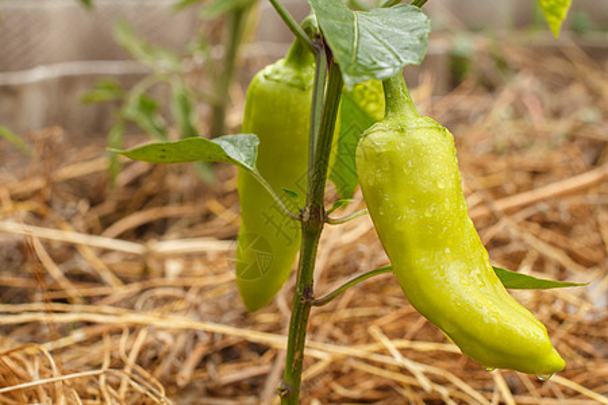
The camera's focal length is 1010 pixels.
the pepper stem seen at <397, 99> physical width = 0.010 metres.
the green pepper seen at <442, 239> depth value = 0.399 metres.
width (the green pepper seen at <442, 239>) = 0.035 metres.
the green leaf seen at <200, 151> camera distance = 0.421 metres.
